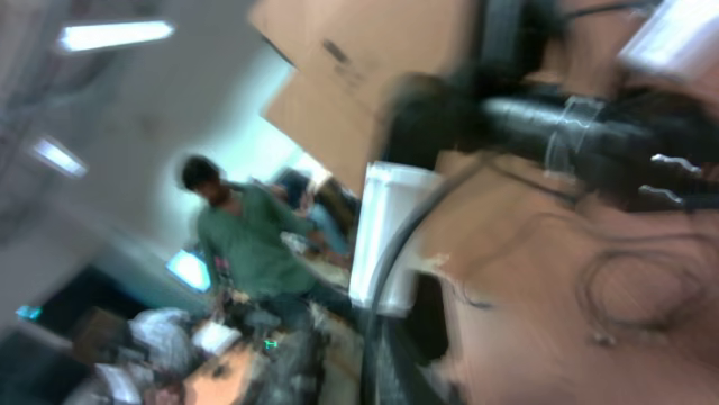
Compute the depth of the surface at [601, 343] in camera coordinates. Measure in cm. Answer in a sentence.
Relative to the camera, the surface at [601, 343] sits at a depth of 58.9 cm.

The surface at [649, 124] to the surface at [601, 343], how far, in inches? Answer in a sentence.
The distance from the surface at [649, 124] to the surface at [601, 343] is 20.6 in.

